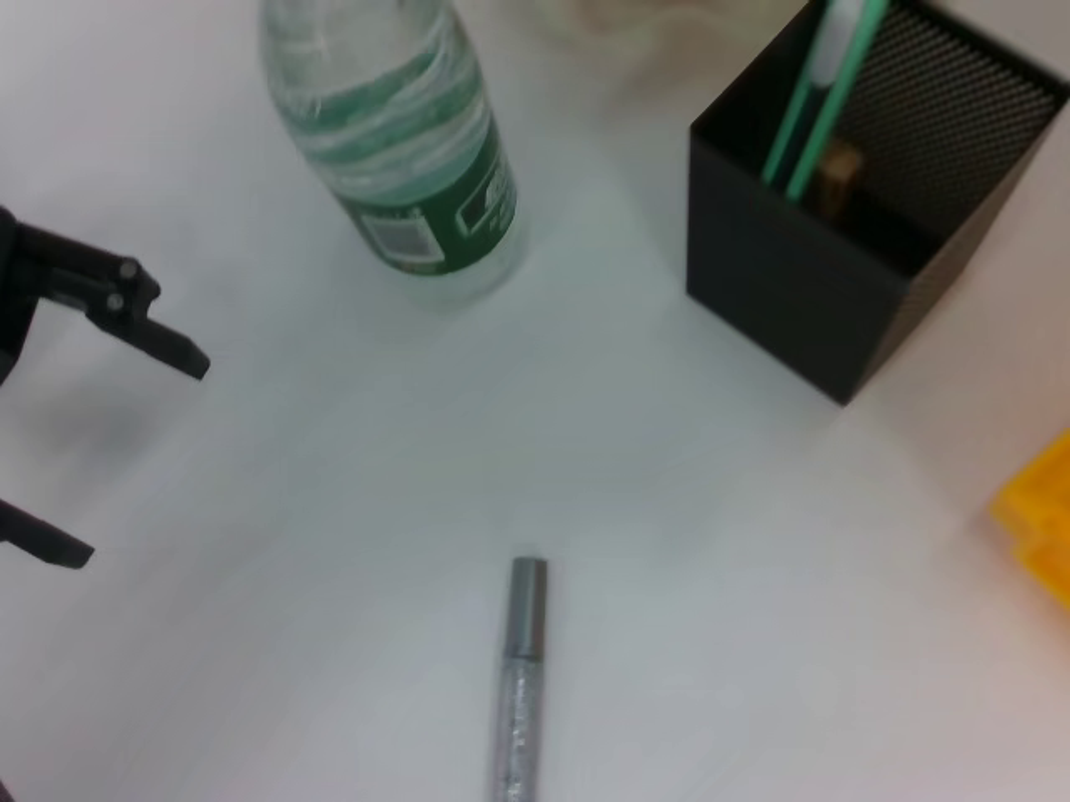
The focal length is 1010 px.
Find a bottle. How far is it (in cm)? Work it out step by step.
Location: (377, 91)
Edge pixels: (310, 163), (489, 109)
Apparent span = √((489 - 310)² + (163 - 109)²) = 187 px
Actual span ≈ 5.5 cm
Distance = focal length · actual span / apparent span = 1010 · 5.5 / 187 = 29.7 cm
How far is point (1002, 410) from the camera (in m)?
0.35
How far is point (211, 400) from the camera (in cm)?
38.4
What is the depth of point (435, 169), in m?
0.30
